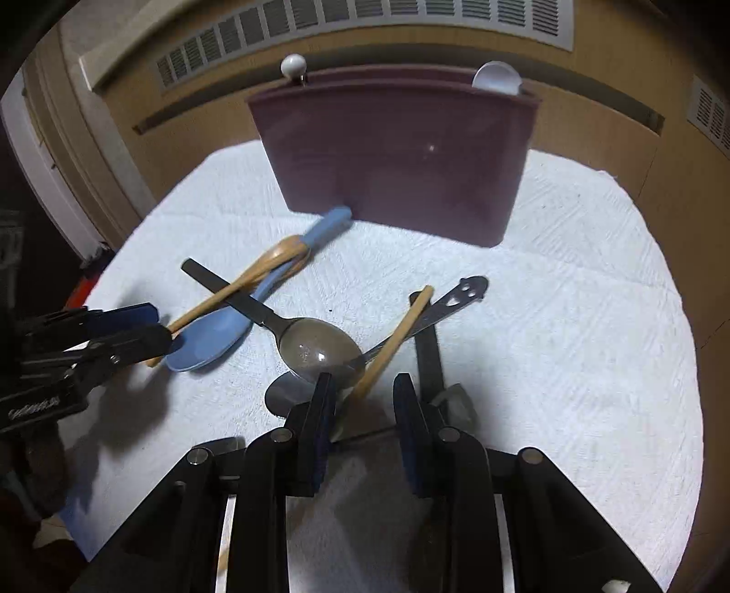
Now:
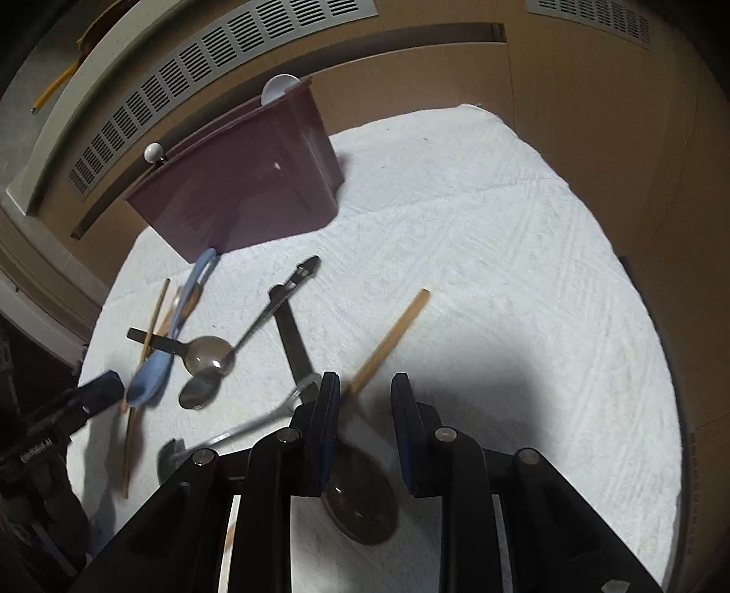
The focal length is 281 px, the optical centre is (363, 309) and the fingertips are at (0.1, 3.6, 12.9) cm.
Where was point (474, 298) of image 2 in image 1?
[619, 389]
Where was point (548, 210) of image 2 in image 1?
[670, 324]
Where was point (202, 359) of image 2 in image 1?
[310, 351]
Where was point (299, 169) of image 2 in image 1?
[497, 176]
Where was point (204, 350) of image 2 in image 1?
[315, 340]
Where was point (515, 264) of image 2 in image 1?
[645, 367]
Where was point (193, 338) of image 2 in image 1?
[296, 315]
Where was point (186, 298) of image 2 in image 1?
[294, 257]
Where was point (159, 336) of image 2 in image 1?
[242, 293]
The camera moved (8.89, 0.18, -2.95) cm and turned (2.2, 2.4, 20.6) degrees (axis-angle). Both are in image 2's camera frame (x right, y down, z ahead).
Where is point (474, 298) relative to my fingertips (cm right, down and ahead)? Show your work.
Match in image 1: (619, 389)
Lens distortion: too large to triangulate
Estimated depth ~ 13.9 cm
Right of the camera ~ 5.8 cm
Down from the camera ~ -0.6 cm
Offset = (right, down, depth) - fingertips = (5.8, -0.6, 13.9) - (0.1, 3.6, 12.9) = (5.7, -4.2, 1.0) cm
Would closing now pinch that exact spot? no
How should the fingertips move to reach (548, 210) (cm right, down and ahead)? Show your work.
Match in image 1: (670, 324)
Lens distortion: too large to triangulate
Estimated depth ~ 15.2 cm
Right of the camera ~ 12.6 cm
Down from the camera ~ -6.8 cm
Offset = (right, down, depth) - fingertips = (12.6, -6.8, 15.2) - (0.1, 3.6, 12.9) = (12.5, -10.4, 2.3) cm
Would closing now pinch that exact spot? no
